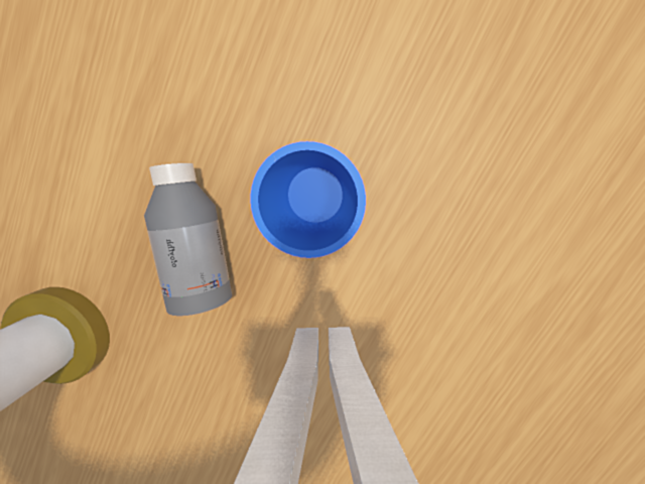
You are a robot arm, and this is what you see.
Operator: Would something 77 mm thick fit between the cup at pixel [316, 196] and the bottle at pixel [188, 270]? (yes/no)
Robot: no
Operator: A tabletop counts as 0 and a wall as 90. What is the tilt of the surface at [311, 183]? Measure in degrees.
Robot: 0
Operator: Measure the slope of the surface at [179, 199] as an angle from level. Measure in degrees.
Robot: 42
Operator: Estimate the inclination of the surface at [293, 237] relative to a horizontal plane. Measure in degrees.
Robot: 83
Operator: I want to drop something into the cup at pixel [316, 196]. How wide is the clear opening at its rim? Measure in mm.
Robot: 63
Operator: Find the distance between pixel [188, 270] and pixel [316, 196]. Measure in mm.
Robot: 111
